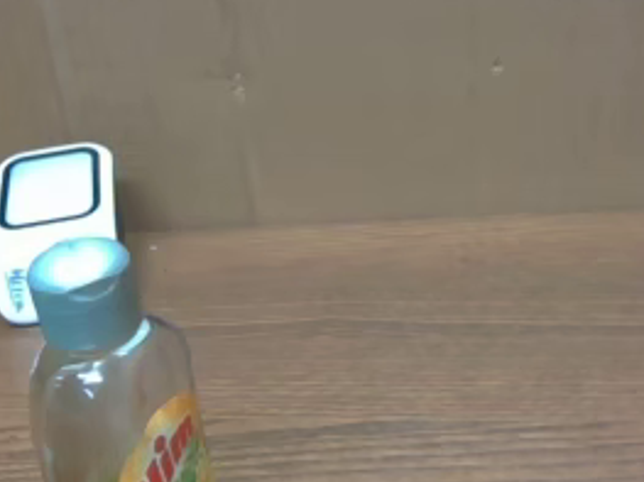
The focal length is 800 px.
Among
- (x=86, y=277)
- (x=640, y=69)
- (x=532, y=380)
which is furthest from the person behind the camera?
(x=640, y=69)

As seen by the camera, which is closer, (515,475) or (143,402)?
(143,402)

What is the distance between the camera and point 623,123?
58.0 cm

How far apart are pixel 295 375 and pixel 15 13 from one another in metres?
0.378

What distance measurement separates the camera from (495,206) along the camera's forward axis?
2.040ft

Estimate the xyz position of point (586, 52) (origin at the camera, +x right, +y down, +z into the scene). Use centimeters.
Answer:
(18.2, -13.0, 56.3)

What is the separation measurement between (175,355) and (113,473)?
41 millimetres

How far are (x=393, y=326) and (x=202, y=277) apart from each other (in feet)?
0.533

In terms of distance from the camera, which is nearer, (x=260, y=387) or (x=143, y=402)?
(x=143, y=402)

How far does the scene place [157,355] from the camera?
246 millimetres

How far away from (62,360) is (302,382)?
226 millimetres

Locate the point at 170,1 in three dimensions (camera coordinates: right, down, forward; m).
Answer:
(-0.114, -0.179, 0.592)

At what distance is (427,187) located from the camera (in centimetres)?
62.4

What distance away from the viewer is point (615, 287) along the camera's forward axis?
19.88 inches

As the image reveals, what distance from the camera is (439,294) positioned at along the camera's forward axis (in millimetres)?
521

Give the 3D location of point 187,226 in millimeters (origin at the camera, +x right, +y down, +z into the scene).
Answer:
(-116, -12, 673)

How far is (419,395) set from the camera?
0.423m

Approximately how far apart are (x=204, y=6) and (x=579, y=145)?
29.4 centimetres

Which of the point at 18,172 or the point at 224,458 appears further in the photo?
the point at 18,172

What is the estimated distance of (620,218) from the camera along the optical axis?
594mm

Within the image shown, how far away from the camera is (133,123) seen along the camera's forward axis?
640 mm

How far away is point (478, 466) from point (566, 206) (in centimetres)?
29.7

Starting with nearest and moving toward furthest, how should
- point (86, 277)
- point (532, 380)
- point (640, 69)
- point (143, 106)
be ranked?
point (86, 277) → point (532, 380) → point (640, 69) → point (143, 106)
